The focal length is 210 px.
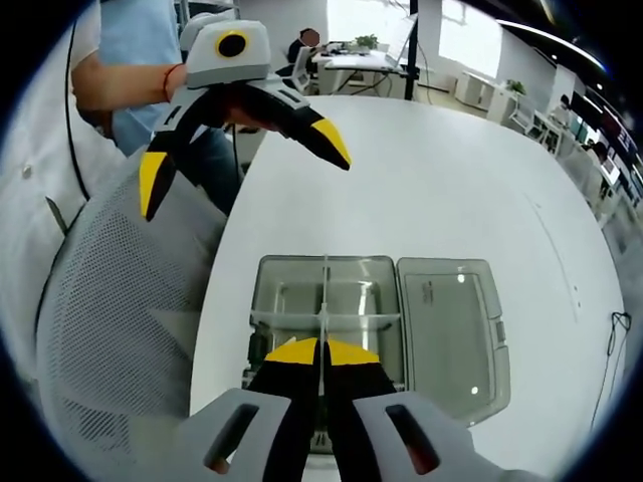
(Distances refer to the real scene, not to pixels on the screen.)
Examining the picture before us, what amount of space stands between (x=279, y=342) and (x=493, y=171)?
504 mm

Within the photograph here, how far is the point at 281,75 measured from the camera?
170.3 cm

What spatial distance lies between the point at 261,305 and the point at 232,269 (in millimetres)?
83

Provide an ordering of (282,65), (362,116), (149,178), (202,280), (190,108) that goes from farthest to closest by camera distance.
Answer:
(282,65)
(362,116)
(202,280)
(190,108)
(149,178)

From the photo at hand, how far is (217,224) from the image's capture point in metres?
0.268

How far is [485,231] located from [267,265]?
0.293 meters

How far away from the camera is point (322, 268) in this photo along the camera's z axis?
0.190 meters

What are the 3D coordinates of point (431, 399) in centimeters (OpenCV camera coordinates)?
(8.8, 12.4, 12.1)

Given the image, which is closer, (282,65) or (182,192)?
(182,192)

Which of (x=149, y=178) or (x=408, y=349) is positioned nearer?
(x=149, y=178)

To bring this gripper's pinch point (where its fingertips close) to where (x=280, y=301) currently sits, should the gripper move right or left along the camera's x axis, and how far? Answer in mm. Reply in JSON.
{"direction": "left", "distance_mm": 46}

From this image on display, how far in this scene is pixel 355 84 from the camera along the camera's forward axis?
109.69 inches

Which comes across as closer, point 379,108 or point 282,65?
point 379,108

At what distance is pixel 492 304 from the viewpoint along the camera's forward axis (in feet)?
0.516

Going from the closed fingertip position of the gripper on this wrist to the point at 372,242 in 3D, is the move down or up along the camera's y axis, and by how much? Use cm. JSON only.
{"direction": "up", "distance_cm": 6.5}

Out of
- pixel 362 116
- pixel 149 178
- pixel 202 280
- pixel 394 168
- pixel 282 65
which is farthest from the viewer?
pixel 282 65

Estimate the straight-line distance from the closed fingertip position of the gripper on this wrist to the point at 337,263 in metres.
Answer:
0.073

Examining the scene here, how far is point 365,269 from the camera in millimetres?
188

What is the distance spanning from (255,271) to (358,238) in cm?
12.2

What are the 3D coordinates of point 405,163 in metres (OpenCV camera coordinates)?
(0.143, -0.142, 0.329)

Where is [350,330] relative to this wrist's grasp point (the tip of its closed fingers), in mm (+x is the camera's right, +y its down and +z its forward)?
(21, 16, 56)

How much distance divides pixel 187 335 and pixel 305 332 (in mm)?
159

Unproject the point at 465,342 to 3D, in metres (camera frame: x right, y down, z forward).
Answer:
(0.130, 0.089, 0.146)

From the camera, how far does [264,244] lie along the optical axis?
24.6 centimetres

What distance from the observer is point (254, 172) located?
1.087 ft

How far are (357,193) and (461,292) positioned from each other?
188 millimetres

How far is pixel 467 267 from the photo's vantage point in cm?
18.3
